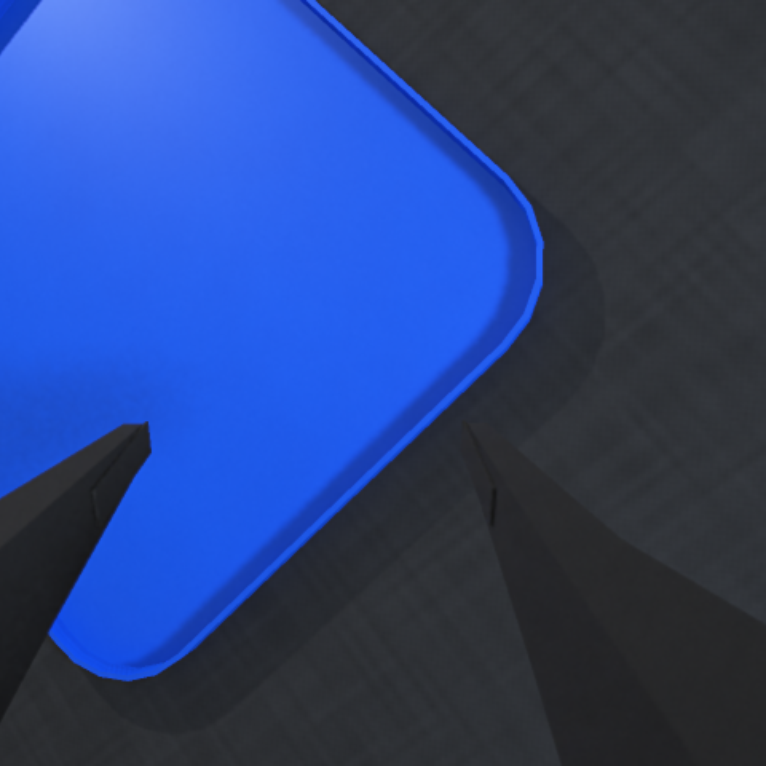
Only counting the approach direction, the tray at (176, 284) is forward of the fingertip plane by 12.7 cm.
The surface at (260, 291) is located 12.0 cm from the end effector's fingertips.
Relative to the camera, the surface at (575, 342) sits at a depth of 22.2 cm.
